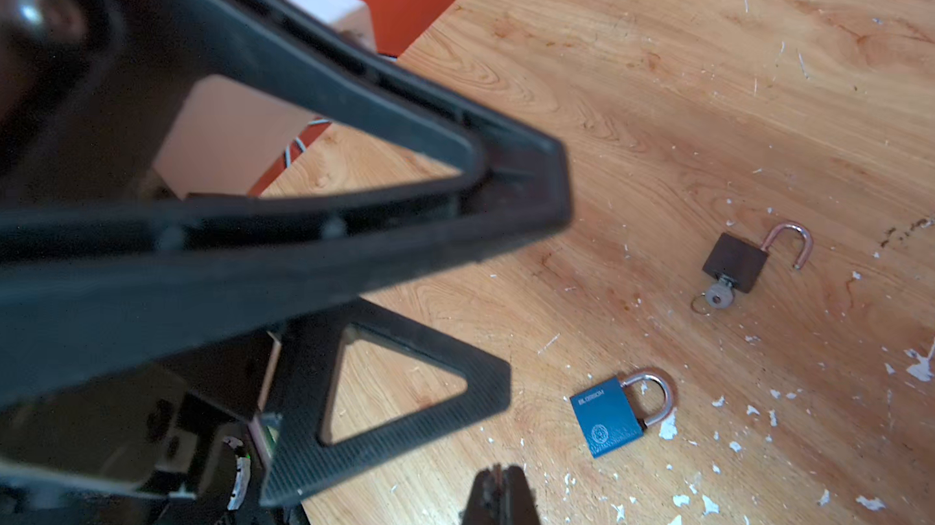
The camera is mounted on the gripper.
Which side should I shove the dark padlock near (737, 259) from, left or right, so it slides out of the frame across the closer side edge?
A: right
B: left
B
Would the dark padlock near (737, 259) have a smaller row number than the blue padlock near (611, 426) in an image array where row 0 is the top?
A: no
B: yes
B
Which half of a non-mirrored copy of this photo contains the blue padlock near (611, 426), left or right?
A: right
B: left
A
